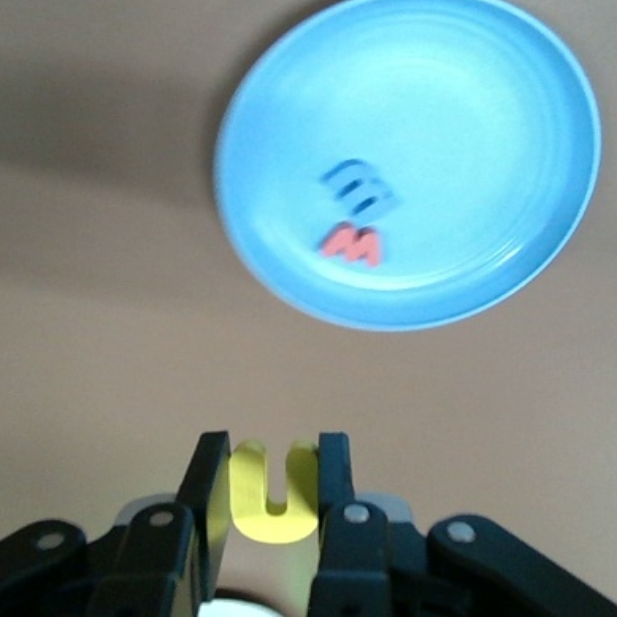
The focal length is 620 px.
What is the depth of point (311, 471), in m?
0.15
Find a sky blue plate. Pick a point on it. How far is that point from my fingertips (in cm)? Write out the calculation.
Where the fingertips would meet: at (274, 462), depth ~ 16.4 cm
Sky blue plate: at (408, 153), depth ~ 33.0 cm
Ahead = object depth - fingertip depth = 33.0 - 16.4 = 16.6 cm
Right of the fingertips ~ 6.1 cm
Down from the fingertips ~ -10.6 cm
Straight-line distance = sqrt(ahead**2 + right**2 + down**2) = sqrt(16.6**2 + 6.1**2 + (-10.6)**2) = 20.6 cm
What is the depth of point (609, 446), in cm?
46.7
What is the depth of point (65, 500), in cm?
49.3
